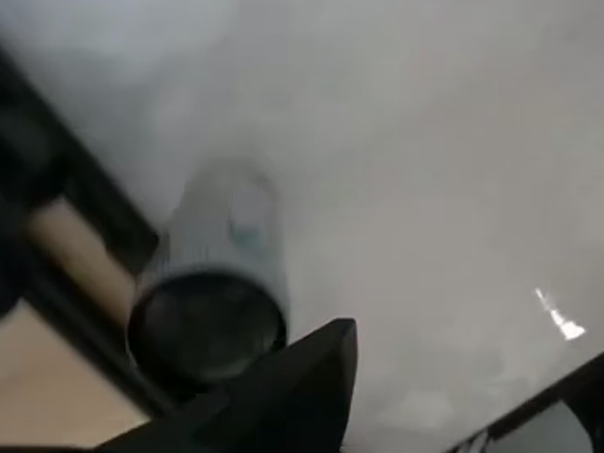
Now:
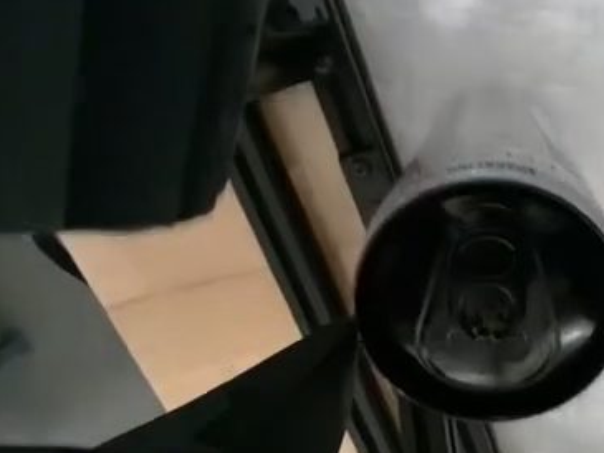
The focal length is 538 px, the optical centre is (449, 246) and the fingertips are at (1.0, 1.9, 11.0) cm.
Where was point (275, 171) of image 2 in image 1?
[53, 273]
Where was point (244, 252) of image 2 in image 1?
[45, 345]
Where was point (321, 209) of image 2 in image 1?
[102, 290]
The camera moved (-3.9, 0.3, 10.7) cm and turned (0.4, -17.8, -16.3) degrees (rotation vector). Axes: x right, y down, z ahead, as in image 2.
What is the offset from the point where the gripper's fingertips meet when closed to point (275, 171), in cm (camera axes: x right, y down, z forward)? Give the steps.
Same point in image 1: (53, 273)
Lens distortion: small
Without the rotation = (53, 273) rotated by (-0.4, 17.8, 16.3) degrees = (273, 198)
Shift in y = 198 − 171 = 27 px
Pixels from centre = 198 − 246 = -48 px
Depth = (focal length × move down − pixels from centre × move ahead) / shift = (538 × 0.3 − (-48) × 10.7) / 27 = (161.4 − (-513.6)) / 27 = 675 / 27 = 25.0 cm
Right of the camera = (x − centre x) × depth / focal length = (275 − 449) × 25.0 / 538 = -8.1 cm
Down from the camera = (y − centre y) × depth / focal length = (171 − 246) × 25.0 / 538 = -3.5 cm
From the fingertips = (right, down, depth) − fingertips = (-8.1, -3.5, 25.0) − (1.0, 1.9, 11.0) = (-9.1, -5.4, 14.0) cm
Between the fingers? no
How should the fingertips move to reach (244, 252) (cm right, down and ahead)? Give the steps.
Same point in image 1: (45, 345)
Lens distortion: small
Without the rotation = (45, 345) rotated by (-0.4, 17.8, 16.3) degrees = (251, 255)
Shift in x = 251 − 244 = 7 px, too small to triangulate
Depth ≈ 27.8 cm
Right of the camera = (x − centre x) × depth / focal length = (244 − 449) × 27.8 / 538 = -10.6 cm
Down from the camera = (y − centre y) × depth / focal length = (252 − 246) × 27.8 / 538 = 0.3 cm
From the fingertips = (right, down, depth) − fingertips = (-10.6, 0.3, 27.8) − (1.0, 1.9, 11.0) = (-11.6, -1.6, 16.8) cm
Between the fingers? no
